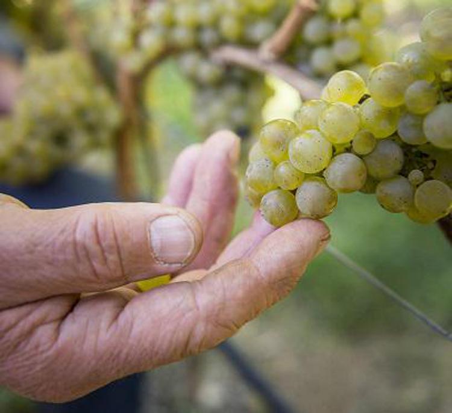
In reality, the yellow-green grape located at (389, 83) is 1.3 centimetres wide.
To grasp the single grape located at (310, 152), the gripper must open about 1.3 centimetres.
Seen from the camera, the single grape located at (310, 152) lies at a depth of 27.0 centimetres.
